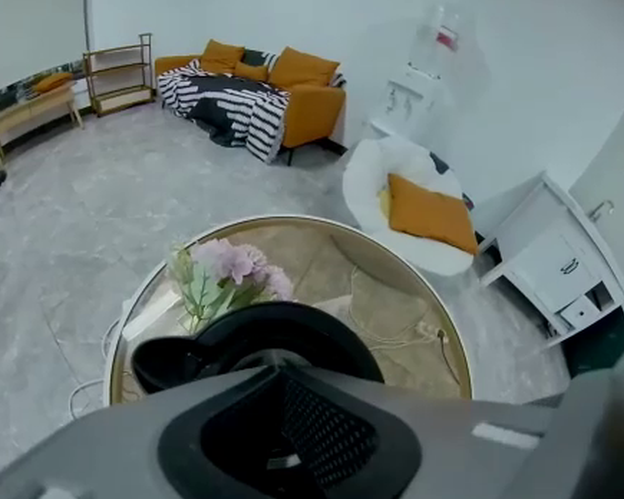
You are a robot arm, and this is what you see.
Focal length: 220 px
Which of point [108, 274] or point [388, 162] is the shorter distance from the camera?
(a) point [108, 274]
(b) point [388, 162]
a
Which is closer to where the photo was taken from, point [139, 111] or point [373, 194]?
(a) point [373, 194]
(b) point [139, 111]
a
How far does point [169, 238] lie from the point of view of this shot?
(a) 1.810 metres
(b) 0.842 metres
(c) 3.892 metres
b
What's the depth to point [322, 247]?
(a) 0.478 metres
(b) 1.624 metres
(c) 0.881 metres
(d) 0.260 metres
a
